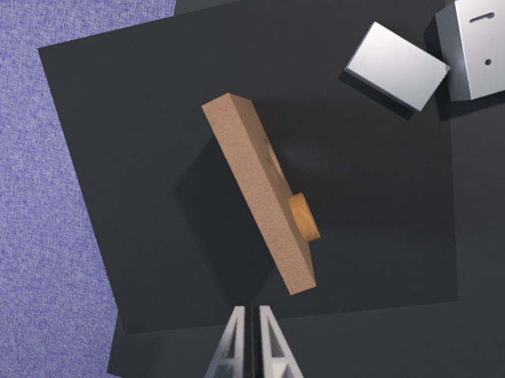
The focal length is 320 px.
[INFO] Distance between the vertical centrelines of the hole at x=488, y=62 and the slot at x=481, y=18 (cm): 4.0
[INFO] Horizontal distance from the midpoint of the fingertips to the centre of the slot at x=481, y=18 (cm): 24.1
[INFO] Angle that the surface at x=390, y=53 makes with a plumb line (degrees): 90
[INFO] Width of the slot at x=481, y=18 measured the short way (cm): 0.5
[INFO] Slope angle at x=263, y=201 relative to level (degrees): 0
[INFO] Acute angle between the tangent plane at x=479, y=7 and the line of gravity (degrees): 90
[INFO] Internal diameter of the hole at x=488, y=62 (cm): 0.6
